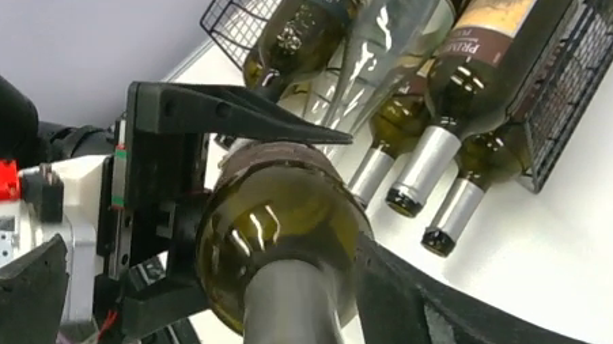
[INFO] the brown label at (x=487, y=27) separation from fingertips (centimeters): 34.5
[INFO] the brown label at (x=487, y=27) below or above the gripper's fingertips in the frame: above
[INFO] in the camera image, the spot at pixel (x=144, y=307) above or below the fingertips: below
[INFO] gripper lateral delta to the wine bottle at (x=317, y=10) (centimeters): right by 9.0
